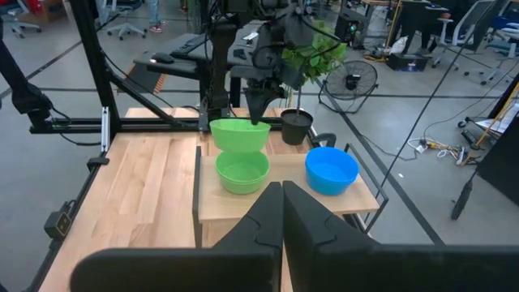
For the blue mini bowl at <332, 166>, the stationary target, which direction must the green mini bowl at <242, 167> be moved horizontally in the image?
Right
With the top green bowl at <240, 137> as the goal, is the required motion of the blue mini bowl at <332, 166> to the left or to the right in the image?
Left
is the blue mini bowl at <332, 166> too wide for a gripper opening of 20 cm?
No
